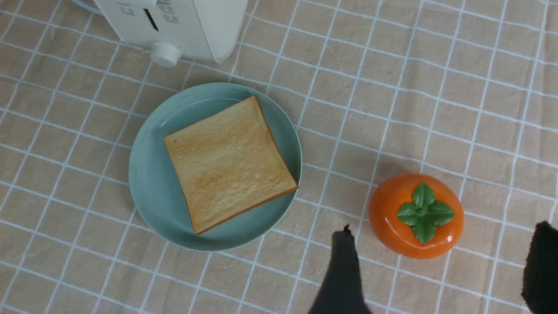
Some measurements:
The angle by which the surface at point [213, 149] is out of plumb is 86 deg.
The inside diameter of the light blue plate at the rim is 17.2 centimetres.
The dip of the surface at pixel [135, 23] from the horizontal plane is 89 deg.
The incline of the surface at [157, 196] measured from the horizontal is 14 deg.
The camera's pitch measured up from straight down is 14 deg.
